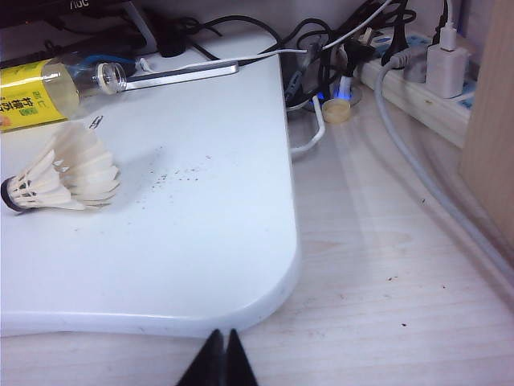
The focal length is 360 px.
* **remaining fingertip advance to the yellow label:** 11.8 in
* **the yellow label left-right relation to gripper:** left
